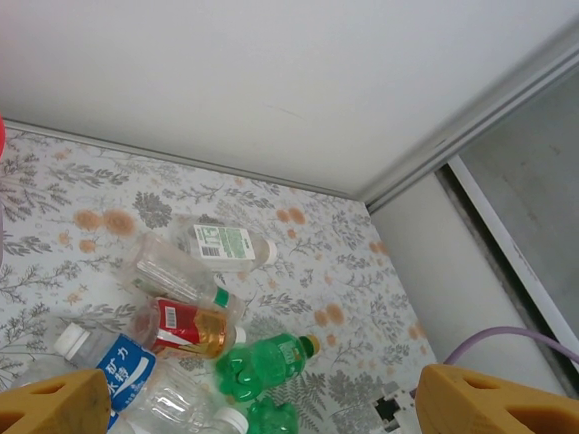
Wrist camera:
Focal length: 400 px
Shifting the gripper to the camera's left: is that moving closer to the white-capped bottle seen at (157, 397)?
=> yes
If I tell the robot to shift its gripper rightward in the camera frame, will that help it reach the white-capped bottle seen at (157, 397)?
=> no
